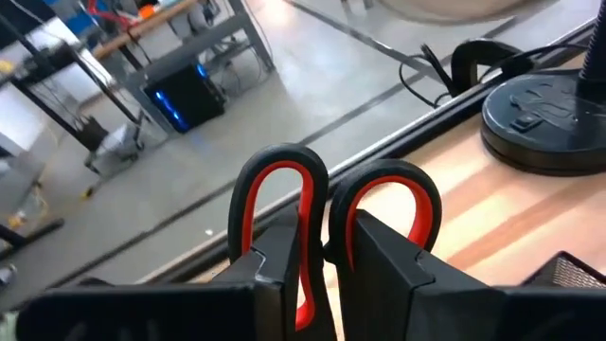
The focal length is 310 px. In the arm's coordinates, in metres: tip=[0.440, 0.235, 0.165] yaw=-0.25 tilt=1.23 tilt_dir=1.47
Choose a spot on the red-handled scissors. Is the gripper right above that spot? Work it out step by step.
Red-handled scissors: pixel (337, 205)
Spot straight below the gripper: (333, 226)
Gap right in the image ≈ 0.006 m
Gap up in the image ≈ -0.002 m
Image right, in the arm's axes = (cos(yaw), sin(yaw)) = (cos(-0.25), sin(-0.25)) = (0.969, -0.247)
Image up, in the arm's axes = (-sin(yaw), cos(yaw)) = (0.247, 0.969)
Move = gap right · image right + gap up · image up = 0.006 · (0.969, -0.247) + (-0.002) · (0.247, 0.969) = (0.005, -0.003) m
Goal = tip + move = (0.440, 0.235) + (0.005, -0.003) = (0.445, 0.232) m
Length of the move = √(0.005² + (-0.003)²) = 0.006 m
Lined up (within 0.02 m)? 0.006 < 0.02, so yes
